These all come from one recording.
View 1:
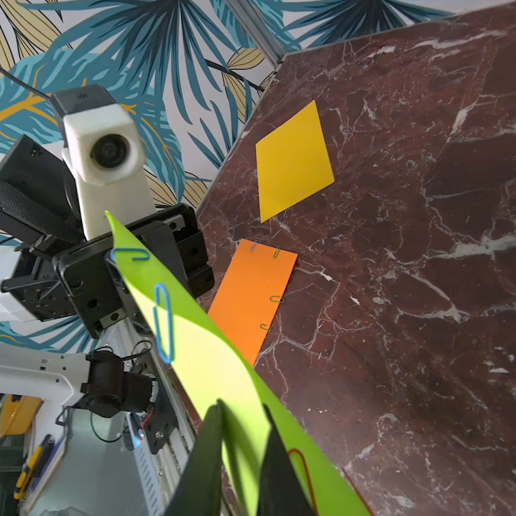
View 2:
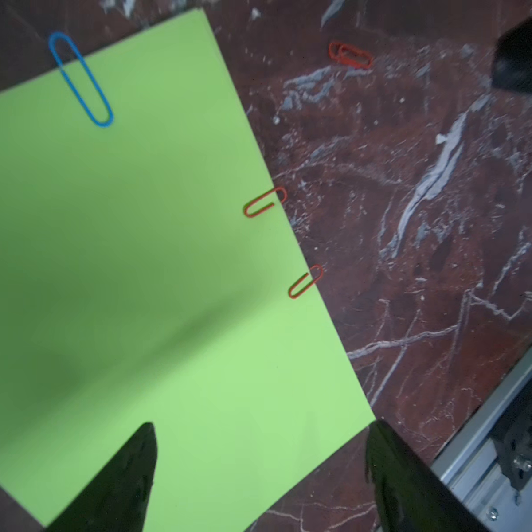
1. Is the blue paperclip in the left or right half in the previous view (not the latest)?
left
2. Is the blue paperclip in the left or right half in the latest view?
left
